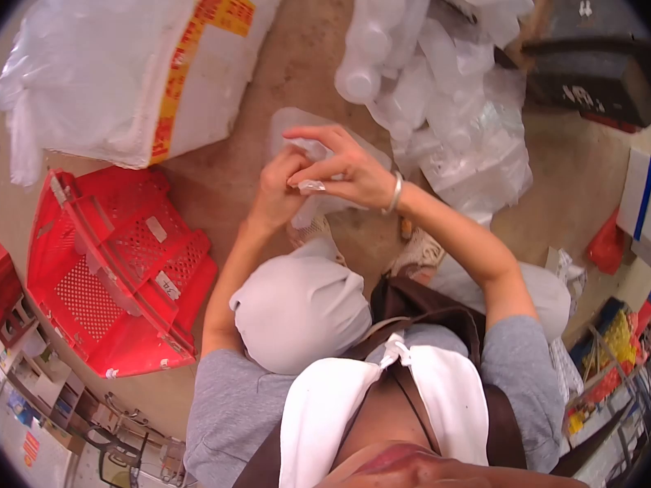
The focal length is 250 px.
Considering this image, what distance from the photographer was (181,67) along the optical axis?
0.615ft

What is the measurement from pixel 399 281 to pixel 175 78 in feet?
1.349

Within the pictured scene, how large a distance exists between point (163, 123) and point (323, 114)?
1.084 feet

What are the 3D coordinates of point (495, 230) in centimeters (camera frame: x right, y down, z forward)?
(47.8, -3.7, 59.1)

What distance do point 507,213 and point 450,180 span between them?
24.7 centimetres

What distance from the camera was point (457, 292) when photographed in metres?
0.413

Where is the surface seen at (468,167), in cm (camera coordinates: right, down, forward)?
(32.9, -17.4, 49.2)

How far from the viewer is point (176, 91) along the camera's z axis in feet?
0.674

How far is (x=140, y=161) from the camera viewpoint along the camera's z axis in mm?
220

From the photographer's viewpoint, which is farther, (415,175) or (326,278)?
(415,175)

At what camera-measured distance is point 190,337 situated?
0.404 metres

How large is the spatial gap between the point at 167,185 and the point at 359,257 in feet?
1.695

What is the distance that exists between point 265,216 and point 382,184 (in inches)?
5.72

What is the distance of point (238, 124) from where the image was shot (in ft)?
1.551

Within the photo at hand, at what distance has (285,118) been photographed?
1.330ft

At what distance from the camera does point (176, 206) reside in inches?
21.49

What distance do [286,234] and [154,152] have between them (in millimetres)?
381

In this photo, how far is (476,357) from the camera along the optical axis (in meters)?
0.216

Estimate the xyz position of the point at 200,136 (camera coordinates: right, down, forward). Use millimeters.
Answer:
(-188, -161, 322)
